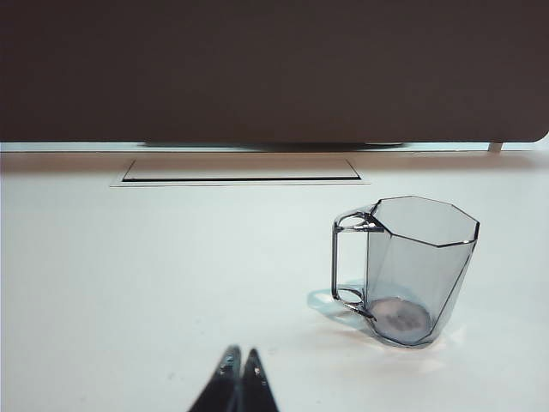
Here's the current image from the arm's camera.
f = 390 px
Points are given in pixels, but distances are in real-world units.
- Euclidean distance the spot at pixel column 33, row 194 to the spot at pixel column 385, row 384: 516 millimetres.
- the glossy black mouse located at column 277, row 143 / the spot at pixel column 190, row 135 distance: Not in this picture.
